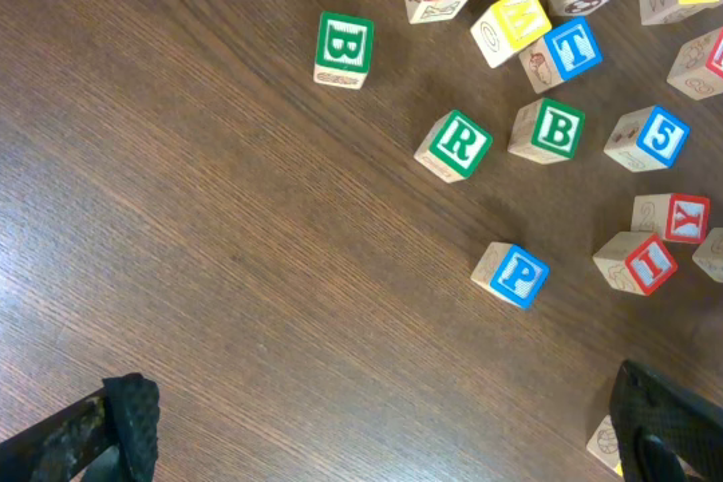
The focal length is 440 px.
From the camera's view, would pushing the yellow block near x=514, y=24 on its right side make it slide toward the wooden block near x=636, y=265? No.
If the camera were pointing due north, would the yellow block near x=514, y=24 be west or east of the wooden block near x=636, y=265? West.
